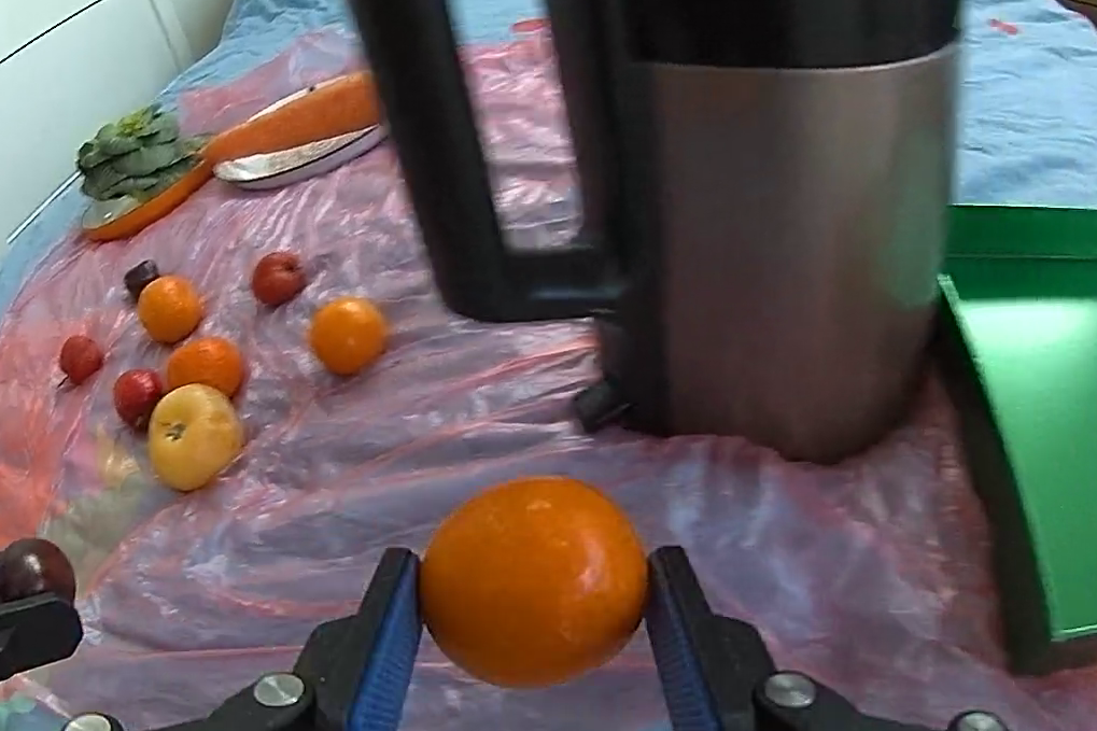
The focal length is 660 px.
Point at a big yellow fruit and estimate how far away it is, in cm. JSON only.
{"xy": [195, 424], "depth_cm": 29.2}
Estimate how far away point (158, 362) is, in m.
0.38
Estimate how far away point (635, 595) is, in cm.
10.7
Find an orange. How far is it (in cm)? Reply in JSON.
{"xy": [536, 575], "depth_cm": 10.3}
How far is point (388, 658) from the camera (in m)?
0.09
